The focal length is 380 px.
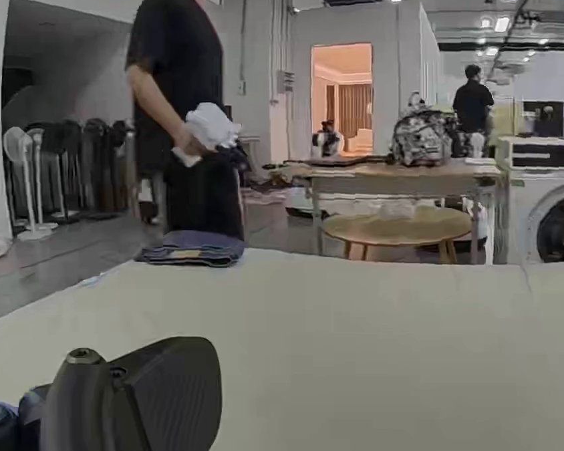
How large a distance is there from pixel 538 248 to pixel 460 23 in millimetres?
7898

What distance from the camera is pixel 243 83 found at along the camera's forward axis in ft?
20.290

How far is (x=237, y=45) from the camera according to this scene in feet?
19.979

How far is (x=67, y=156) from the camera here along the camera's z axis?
14.915 feet

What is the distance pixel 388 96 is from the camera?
234.05 inches

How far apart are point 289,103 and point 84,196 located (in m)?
3.769

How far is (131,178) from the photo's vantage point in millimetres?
4782

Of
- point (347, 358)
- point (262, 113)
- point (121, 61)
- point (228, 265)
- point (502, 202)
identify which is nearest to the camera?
point (347, 358)

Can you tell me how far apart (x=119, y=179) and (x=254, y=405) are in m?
4.682

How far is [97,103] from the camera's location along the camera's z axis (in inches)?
198.56

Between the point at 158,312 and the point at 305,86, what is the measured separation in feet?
20.998

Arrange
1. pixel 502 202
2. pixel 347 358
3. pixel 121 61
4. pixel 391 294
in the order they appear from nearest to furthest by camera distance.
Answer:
pixel 347 358 → pixel 391 294 → pixel 502 202 → pixel 121 61

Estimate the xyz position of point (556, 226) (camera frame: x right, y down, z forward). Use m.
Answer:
(1.082, 0.039, 1.243)

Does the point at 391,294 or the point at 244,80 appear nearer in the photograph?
the point at 391,294

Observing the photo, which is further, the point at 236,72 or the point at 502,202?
the point at 236,72

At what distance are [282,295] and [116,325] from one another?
1.131 feet

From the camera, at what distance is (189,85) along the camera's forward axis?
1295 mm

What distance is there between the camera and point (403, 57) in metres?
5.690

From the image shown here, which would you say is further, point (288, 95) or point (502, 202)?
point (288, 95)

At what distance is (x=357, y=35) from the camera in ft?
19.428

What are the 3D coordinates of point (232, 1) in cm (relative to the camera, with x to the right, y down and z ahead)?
(-109.5, -382.6, 595.4)

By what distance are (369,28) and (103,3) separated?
4.295 meters

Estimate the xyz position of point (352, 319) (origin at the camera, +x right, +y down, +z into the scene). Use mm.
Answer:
(123, 175, 691)
